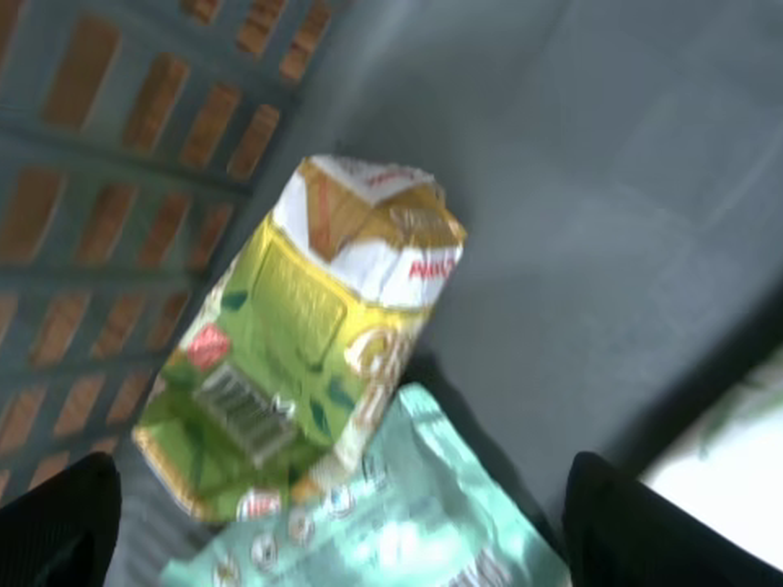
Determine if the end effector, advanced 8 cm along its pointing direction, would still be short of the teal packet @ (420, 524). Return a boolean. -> False
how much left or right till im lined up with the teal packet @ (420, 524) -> 0.030 m to the right
